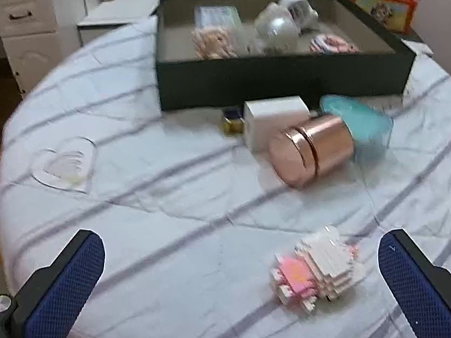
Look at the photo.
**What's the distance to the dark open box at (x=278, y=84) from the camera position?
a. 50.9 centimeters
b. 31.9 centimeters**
b

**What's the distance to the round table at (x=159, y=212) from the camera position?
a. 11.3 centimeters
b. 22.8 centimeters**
b

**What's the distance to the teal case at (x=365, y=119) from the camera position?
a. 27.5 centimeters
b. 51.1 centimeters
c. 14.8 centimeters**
a

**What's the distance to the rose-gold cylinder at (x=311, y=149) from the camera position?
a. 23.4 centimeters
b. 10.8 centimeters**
a

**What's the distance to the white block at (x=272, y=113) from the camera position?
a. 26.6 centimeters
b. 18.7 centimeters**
a

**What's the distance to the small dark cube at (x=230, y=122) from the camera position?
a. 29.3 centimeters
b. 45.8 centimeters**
a

